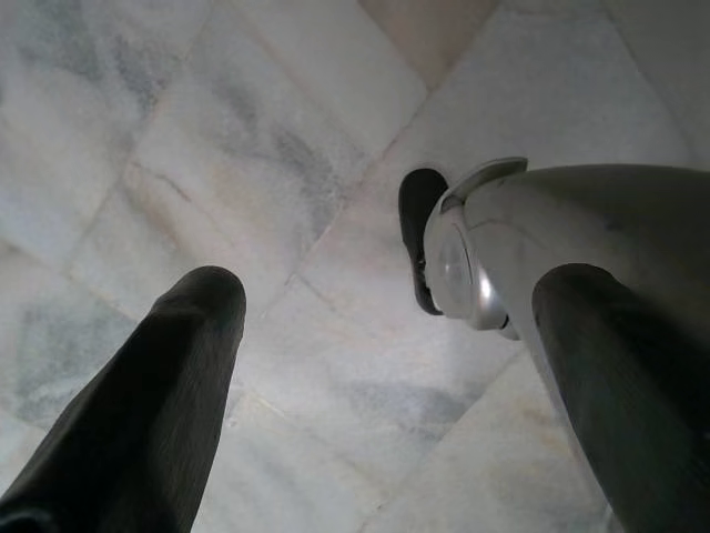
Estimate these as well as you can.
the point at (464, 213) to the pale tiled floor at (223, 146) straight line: 0.425 m.
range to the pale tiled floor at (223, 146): 0.584 m.
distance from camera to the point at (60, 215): 0.617 m.
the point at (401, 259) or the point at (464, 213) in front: The point at (464, 213).
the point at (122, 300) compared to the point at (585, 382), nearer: The point at (585, 382).
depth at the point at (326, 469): 0.668 m.
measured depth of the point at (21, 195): 0.615 m.
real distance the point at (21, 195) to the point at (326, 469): 0.577 m.
